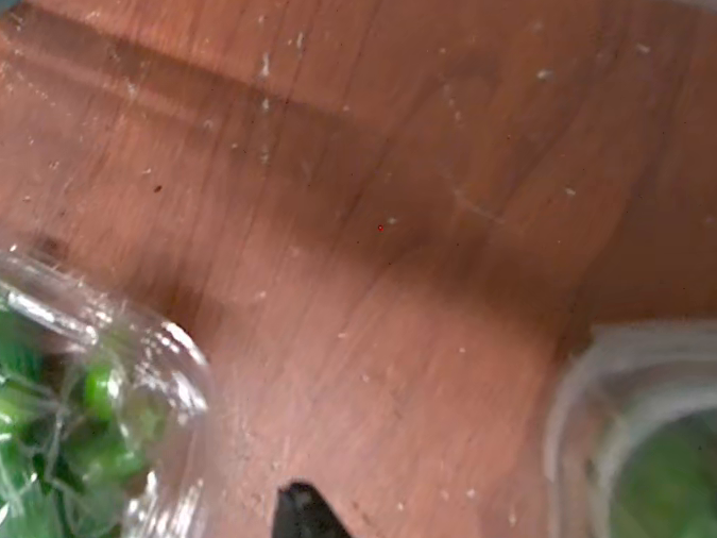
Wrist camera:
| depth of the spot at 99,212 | 16.5 centimetres. |
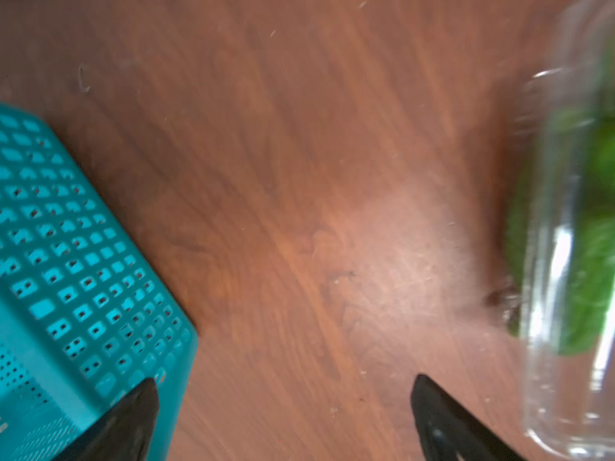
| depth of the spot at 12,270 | 9.9 centimetres. |
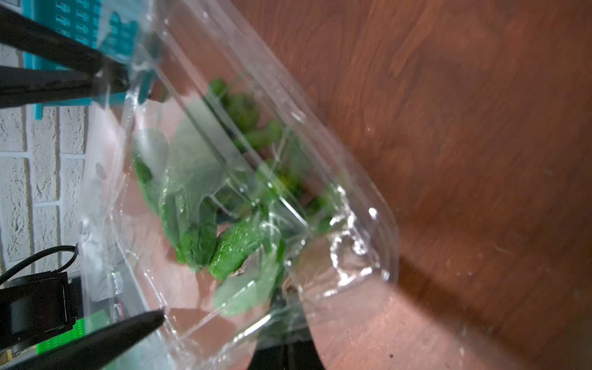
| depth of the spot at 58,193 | 50.7 centimetres. |
